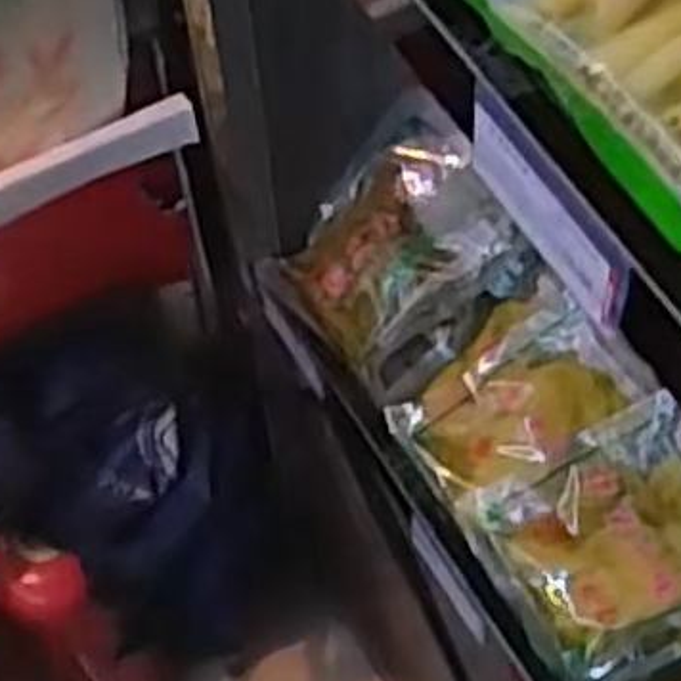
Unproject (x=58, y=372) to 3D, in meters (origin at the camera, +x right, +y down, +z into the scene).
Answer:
(-0.229, 0.027, 1.043)

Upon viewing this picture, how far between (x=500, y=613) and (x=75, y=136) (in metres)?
0.440

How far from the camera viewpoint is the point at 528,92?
19.15 inches

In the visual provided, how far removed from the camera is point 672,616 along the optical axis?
85.2 cm

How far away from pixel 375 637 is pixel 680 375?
1118 millimetres

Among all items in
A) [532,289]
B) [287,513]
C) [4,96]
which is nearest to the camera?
[4,96]

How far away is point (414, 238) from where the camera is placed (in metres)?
0.972

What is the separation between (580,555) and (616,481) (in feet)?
0.206

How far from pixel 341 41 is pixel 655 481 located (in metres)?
0.392

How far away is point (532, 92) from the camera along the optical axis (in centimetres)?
48.6

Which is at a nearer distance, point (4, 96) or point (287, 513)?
point (4, 96)

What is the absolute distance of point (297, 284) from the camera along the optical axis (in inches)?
40.19

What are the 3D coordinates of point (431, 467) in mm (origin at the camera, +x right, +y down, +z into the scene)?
(68, 96, 932)

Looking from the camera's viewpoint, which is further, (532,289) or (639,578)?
(532,289)

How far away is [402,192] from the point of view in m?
0.995

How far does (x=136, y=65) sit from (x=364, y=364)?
27.4 centimetres

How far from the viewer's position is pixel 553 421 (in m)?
0.913

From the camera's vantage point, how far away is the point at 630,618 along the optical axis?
839 millimetres

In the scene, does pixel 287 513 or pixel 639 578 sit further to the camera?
pixel 287 513

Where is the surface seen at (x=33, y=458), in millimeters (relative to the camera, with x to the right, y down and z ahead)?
(-255, 99, 1060)

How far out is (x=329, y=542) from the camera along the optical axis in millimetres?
1517

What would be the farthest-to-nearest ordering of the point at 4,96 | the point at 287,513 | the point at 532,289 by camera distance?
the point at 287,513, the point at 532,289, the point at 4,96

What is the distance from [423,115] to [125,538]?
428mm
